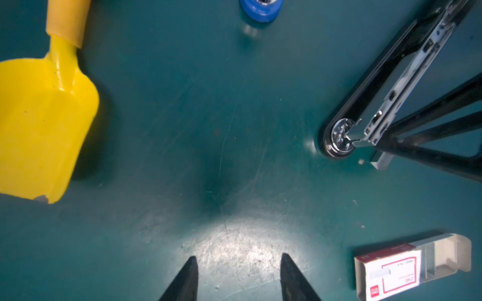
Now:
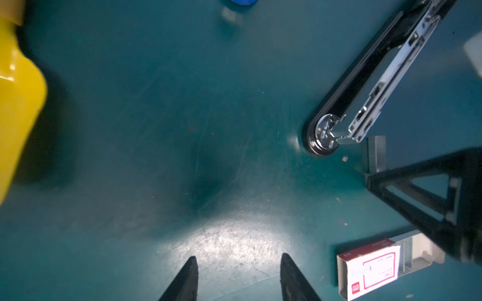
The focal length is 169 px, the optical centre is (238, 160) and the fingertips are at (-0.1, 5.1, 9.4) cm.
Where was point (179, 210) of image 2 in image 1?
[203, 206]
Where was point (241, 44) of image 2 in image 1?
[261, 56]
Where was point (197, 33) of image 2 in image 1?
[222, 48]
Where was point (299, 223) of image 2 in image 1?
[315, 224]
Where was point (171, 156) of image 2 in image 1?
[197, 157]
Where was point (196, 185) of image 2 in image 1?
[219, 184]
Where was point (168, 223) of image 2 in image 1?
[192, 219]
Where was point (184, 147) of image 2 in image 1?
[209, 149]
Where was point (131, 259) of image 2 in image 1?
[159, 250]
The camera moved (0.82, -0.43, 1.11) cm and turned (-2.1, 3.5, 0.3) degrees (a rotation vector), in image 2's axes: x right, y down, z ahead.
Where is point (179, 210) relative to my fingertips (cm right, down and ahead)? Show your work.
Match in image 1: (203, 206)
Lens distortion: small
With the camera's turn undone = (203, 206) rotated by (2.1, -3.5, -0.3) degrees = (193, 200)
Disparity in x = 193 − 179 = 14 px
Pixels from centre = 193 − 238 = -45 px
Depth = (focal length × move right − pixels from centre × move ahead) ÷ disparity = (169 × 0.82 − (-45) × 1.11) ÷ 14 = (138.58 − (-49.95)) ÷ 14 = 188.53 ÷ 14 = 13.5 cm
Right of the camera ≈ -4.7 cm
Down from the camera ≈ 3.7 cm
Offset = (right, down, depth) − fingertips = (-4.7, 3.7, 13.5) − (-0.1, 5.1, 9.4) = (-4.6, -1.4, 4.1) cm
Between the fingers? no
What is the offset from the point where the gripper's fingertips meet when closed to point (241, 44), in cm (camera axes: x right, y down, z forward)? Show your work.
Match in image 1: (261, 56)
Lens distortion: small
With the camera's turn undone = (261, 56) rotated by (2.1, -3.5, -0.3) degrees = (250, 48)
Disparity in x = 250 − 241 = 9 px, too small to triangulate
Depth ≈ 13.5 cm
Right of the camera ≈ 0.3 cm
Down from the camera ≈ -8.7 cm
Offset = (right, down, depth) − fingertips = (0.3, -8.7, 13.5) − (-0.1, 5.1, 9.4) = (0.4, -13.8, 4.1) cm
Between the fingers? no
